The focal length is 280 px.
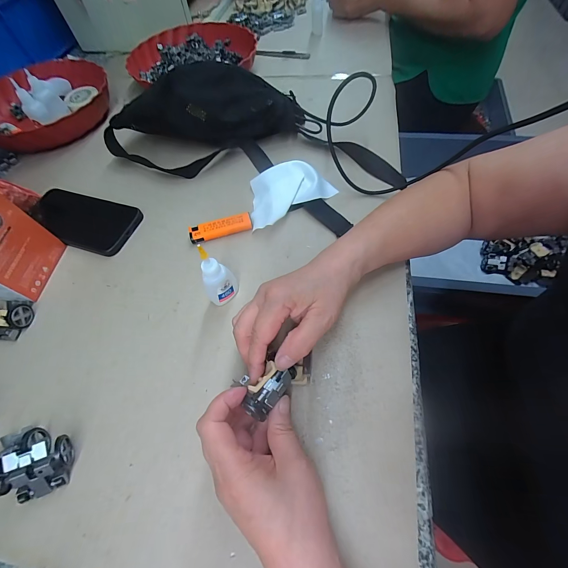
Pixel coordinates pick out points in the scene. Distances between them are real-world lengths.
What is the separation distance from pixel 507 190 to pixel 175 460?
1.262ft

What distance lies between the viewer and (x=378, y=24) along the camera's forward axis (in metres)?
0.650

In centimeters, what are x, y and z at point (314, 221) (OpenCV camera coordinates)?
(3.9, -8.0, 36.4)

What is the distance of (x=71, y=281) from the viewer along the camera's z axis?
35.3 centimetres

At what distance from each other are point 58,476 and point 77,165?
44.6 centimetres

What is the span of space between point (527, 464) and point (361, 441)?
0.212 m

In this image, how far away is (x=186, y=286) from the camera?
331 millimetres

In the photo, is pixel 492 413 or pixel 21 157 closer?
pixel 492 413

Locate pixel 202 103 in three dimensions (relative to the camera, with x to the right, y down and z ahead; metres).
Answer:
(-0.113, -0.252, 0.395)

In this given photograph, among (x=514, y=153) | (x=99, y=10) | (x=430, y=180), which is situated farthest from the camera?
(x=99, y=10)

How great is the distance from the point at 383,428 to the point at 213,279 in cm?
20.6

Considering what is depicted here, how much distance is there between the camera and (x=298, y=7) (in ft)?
2.358

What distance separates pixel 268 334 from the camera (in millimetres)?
228

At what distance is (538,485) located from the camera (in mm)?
291

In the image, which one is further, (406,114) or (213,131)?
(406,114)

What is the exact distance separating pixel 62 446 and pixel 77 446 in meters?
0.016

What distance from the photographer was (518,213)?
0.269 m

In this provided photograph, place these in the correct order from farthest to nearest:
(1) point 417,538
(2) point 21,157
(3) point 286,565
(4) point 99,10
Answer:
(4) point 99,10 > (2) point 21,157 > (1) point 417,538 > (3) point 286,565

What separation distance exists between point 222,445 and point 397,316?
0.205m

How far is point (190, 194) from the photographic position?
41.5 centimetres

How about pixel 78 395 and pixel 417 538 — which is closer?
pixel 417 538

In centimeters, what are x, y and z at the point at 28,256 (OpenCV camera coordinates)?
(-29.8, -3.2, 33.1)

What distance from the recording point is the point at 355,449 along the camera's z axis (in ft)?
0.786
